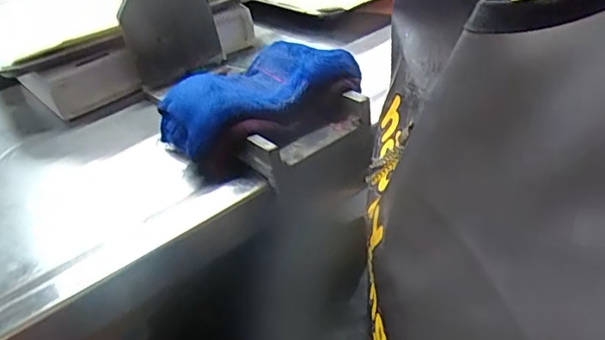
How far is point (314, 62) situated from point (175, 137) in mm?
139

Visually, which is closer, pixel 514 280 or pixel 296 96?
pixel 514 280

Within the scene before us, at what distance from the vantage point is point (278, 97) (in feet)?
1.468

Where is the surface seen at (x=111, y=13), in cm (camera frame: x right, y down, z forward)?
(-35.4, -29.0, 99.5)

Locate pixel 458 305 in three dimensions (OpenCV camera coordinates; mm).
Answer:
(49, 43, 169)

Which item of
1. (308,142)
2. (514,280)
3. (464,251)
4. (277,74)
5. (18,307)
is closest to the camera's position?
(514,280)

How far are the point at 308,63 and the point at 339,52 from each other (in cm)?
3.3

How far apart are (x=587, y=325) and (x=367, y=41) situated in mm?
541

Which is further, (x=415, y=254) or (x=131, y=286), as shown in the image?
(x=131, y=286)

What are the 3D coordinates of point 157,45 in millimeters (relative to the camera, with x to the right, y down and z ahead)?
(-145, -124, 537)

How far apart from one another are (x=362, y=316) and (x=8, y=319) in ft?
0.786

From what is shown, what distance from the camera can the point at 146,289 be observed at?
38.9 centimetres

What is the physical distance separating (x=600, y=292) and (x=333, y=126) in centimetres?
33.1

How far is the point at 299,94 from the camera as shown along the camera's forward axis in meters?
0.443

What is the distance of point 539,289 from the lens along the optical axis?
0.140 metres

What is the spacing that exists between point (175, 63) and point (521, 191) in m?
0.460

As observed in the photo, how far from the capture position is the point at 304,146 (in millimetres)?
428

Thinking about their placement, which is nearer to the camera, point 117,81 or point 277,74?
point 277,74

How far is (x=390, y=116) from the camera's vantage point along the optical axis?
0.276m

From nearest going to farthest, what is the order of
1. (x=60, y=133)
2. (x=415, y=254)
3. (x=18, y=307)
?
(x=415, y=254)
(x=18, y=307)
(x=60, y=133)

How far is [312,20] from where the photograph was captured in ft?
2.203

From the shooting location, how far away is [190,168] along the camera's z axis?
46.2 centimetres

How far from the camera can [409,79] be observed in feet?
0.861
